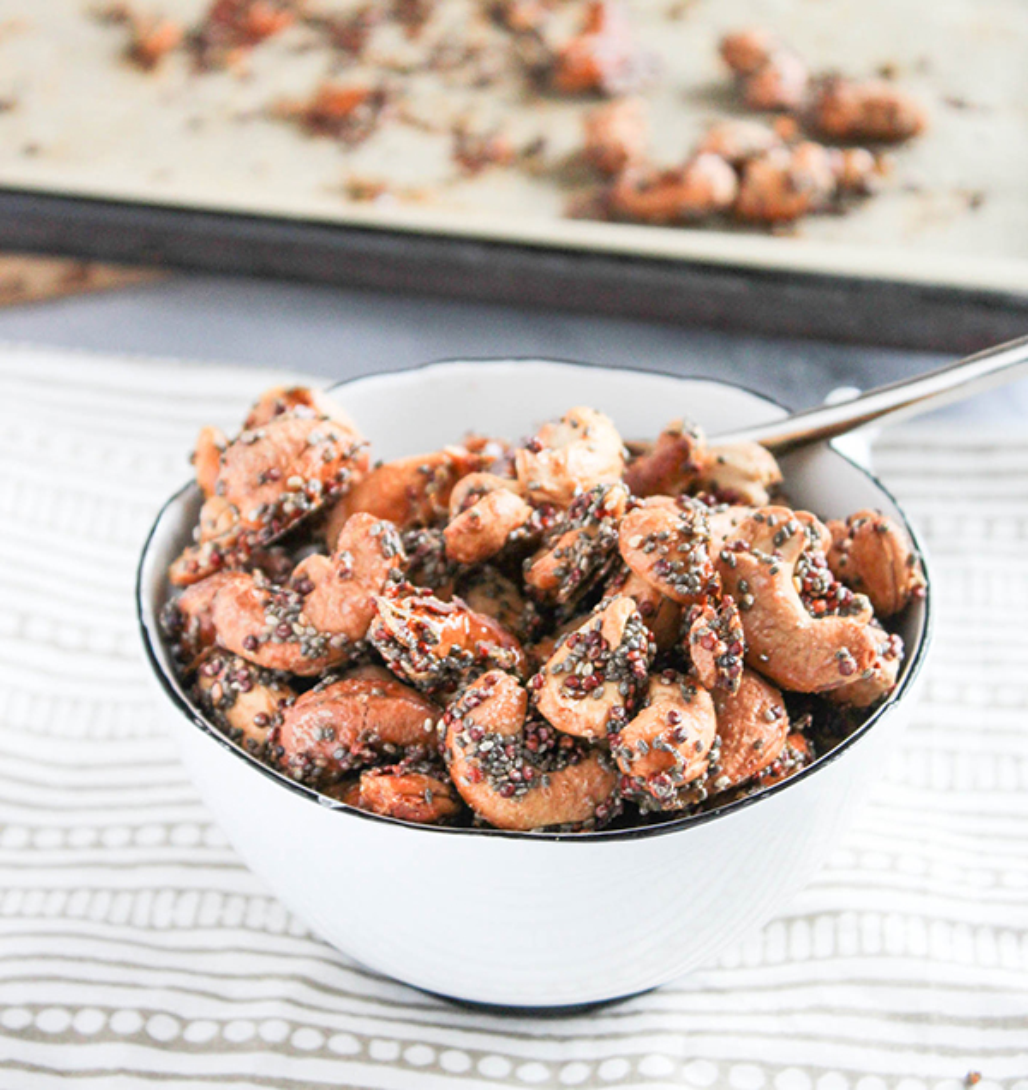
the bowl of glazed cashews at [528, 669] range from camera:
28 cm
depth at the white ceramic bowl at [501, 874]:
26 cm
depth to the roasted cashew nut at [269, 487]:
29 cm
depth of point [350, 880]:
27 cm
sensor-to-point [614, 638] distance:
26 cm
point [996, 708] camera depth:
36 cm
depth at point [16, 770]:
35 cm
